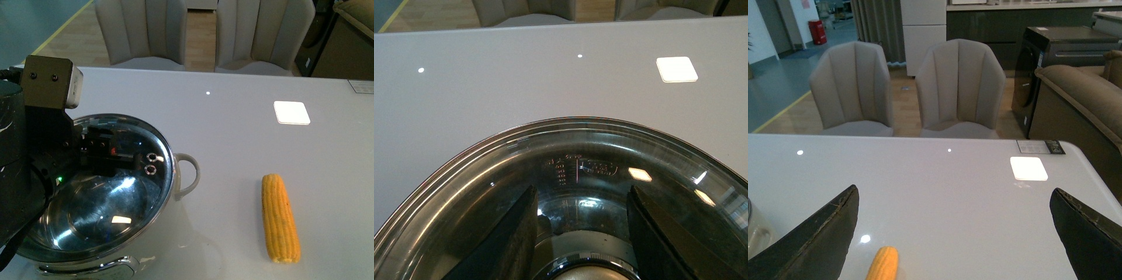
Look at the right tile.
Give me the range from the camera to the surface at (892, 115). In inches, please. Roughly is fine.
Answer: It's about 49 in away.
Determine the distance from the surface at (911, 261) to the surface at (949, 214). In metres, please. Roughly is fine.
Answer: roughly 0.14 m
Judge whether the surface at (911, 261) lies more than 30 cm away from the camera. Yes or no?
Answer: Yes
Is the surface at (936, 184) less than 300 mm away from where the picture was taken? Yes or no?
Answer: No
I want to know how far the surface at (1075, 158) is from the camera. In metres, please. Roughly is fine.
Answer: That's 0.70 m.
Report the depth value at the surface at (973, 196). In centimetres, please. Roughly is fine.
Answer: It's roughly 58 cm from the lens.
